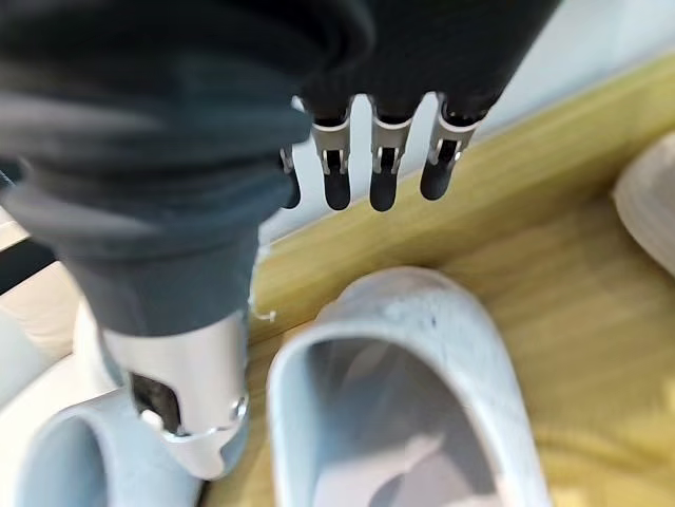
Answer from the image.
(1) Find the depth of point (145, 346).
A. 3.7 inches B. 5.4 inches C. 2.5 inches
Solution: C
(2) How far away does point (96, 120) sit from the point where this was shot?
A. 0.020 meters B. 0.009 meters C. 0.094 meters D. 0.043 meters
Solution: D
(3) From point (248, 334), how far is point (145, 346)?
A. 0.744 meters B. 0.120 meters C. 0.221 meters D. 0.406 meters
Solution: C
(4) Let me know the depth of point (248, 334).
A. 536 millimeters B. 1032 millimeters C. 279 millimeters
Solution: C
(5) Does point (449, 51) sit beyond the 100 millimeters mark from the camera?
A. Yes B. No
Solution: B
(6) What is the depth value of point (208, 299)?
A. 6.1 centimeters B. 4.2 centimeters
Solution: A
